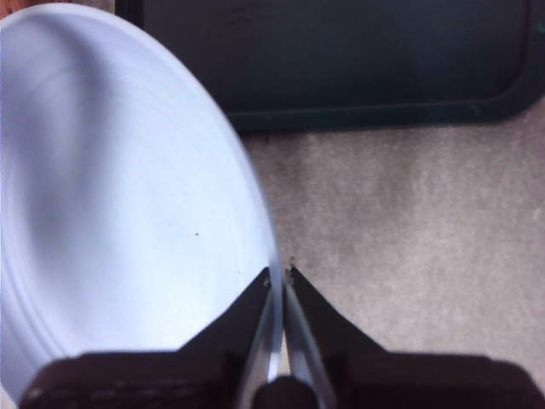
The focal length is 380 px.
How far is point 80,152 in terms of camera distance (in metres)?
0.174

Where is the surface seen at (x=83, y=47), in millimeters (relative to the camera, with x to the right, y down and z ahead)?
(-73, -58, 144)

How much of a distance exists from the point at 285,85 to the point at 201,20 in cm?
7.9

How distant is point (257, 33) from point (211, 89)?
4.5 centimetres

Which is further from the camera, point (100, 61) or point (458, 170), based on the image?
point (458, 170)

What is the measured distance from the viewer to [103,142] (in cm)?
16.8

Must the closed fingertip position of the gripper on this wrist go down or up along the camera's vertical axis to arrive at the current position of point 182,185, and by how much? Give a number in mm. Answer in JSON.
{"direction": "up", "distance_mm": 37}

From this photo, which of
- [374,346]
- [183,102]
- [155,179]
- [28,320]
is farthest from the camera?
[28,320]

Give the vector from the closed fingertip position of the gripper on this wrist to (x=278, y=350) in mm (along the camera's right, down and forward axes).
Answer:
(-1, 16, -4)

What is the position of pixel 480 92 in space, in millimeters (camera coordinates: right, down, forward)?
(94, -52, 181)

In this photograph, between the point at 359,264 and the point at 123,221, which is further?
the point at 359,264

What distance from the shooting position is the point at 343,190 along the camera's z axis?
0.708ft

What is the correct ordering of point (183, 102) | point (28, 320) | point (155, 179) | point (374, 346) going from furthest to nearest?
point (28, 320) → point (155, 179) → point (183, 102) → point (374, 346)

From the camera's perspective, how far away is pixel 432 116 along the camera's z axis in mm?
190

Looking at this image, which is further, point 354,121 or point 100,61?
point 354,121

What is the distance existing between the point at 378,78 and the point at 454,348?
14.3 centimetres

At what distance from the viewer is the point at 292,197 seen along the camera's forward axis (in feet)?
0.755

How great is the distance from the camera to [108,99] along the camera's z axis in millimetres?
157

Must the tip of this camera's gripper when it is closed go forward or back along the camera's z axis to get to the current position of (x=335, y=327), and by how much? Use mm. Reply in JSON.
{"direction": "back", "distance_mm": 34}

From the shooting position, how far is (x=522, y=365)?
18.0 cm

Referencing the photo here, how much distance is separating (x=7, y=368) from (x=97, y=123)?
0.401 ft

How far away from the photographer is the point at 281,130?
0.755 feet

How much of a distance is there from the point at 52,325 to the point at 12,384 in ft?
0.097

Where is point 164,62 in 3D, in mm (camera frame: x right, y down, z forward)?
(-37, -46, 125)

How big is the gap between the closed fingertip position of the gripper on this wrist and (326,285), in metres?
0.104

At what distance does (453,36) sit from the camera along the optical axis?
0.608 ft

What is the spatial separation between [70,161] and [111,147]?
0.085ft
